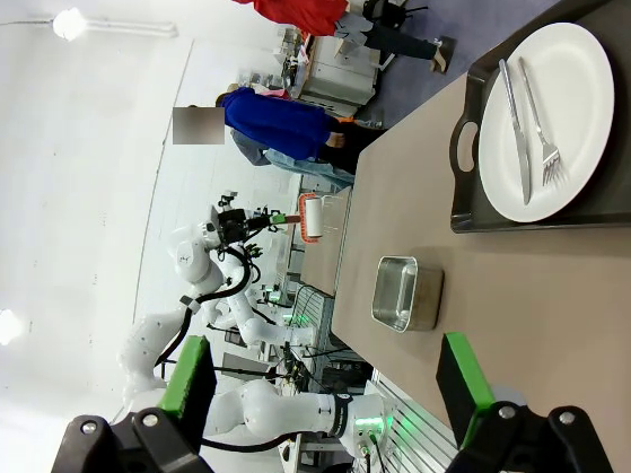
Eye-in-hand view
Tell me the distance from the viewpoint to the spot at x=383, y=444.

1.025 m.

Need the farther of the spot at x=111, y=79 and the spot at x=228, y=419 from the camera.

The spot at x=111, y=79.

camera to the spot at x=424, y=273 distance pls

0.628 m.

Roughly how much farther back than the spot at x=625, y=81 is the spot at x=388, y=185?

0.683 m.

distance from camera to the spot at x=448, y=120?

0.727 m.

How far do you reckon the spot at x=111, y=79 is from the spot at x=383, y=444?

4.998 m.

